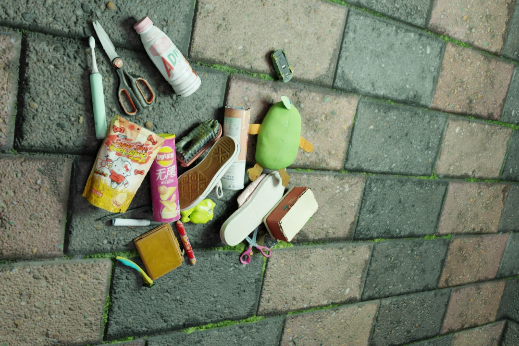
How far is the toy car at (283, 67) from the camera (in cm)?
120.5
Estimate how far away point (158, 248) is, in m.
1.144
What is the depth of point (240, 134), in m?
1.138
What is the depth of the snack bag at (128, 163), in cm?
101.2
